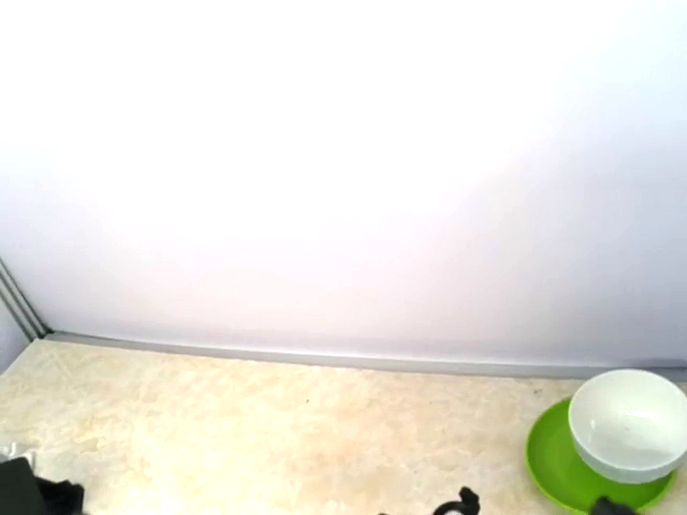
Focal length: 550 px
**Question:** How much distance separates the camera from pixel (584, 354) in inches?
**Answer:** about 24.5 inches

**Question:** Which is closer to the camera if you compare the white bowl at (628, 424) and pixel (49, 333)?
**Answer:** the white bowl at (628, 424)

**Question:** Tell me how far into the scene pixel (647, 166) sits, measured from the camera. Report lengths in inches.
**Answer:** about 18.5 inches

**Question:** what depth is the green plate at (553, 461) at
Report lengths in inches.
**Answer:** about 20.2 inches

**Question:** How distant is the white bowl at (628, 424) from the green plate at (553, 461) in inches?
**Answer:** about 3.3 inches

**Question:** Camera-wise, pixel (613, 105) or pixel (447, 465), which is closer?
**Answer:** pixel (613, 105)

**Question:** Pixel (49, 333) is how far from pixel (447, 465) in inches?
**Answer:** about 33.2 inches

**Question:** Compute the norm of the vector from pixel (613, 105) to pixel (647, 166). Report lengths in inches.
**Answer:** about 2.8 inches

